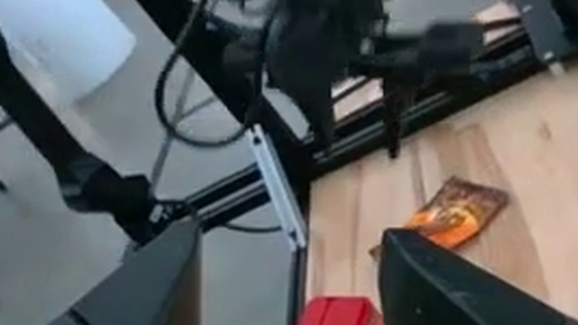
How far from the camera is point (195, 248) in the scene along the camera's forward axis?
0.095 meters

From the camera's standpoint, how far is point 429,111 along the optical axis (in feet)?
2.663

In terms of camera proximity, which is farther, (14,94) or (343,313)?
(14,94)

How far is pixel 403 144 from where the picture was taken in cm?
82.1

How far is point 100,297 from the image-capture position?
77 millimetres

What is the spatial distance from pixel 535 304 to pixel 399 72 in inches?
16.23

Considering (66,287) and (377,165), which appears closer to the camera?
(377,165)

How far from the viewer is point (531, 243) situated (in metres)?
0.615

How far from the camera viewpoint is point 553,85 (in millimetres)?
740

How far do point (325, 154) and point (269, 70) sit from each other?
0.388 metres

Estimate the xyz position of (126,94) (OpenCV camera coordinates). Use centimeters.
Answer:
(-98.3, -41.3, 418.5)

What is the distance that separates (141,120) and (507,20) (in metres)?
3.053

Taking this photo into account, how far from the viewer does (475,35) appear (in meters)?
0.461

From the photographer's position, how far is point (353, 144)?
85.9cm

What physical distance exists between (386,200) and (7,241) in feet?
11.116

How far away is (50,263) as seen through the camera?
3.215 m

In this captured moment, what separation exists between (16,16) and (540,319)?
439.2 cm

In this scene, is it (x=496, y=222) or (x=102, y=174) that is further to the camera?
(x=102, y=174)

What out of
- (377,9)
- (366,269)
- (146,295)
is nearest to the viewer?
(146,295)

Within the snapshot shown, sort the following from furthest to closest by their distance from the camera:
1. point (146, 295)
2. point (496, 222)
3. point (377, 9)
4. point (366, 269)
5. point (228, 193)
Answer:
point (228, 193), point (366, 269), point (496, 222), point (377, 9), point (146, 295)

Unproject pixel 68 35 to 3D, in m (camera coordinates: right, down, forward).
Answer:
(-1.365, -0.783, 4.234)

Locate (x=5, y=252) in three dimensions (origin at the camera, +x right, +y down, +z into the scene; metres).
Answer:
(-1.503, 0.475, 3.637)

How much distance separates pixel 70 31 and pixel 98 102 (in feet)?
1.552
